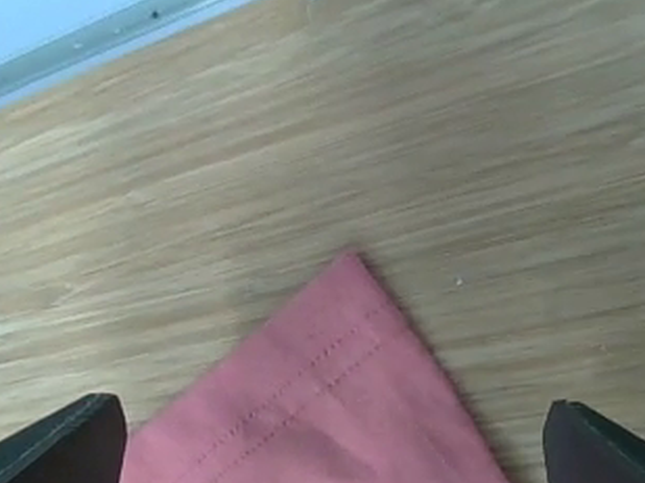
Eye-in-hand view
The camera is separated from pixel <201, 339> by 0.197 meters.
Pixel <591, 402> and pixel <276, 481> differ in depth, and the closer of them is pixel <591, 402>.
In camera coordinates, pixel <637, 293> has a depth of 0.155 meters.
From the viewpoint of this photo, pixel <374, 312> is 0.177 meters away.
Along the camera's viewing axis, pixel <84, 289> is 0.211 meters out.
